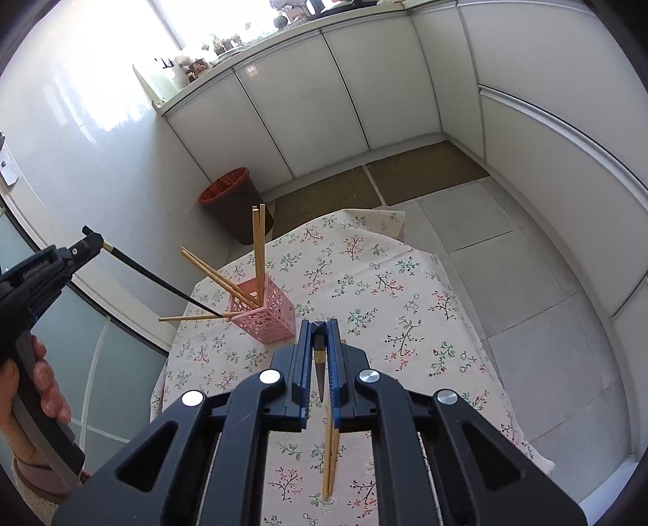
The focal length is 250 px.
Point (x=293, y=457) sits 28.3 cm from the camera.
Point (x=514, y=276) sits 55.4 cm from the camera.
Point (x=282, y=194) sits 129.2 cm from the camera.
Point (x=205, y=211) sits 107.1 cm from the camera.
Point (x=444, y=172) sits 94.0 cm from the camera.
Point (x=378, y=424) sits 6.3 cm from the camera.
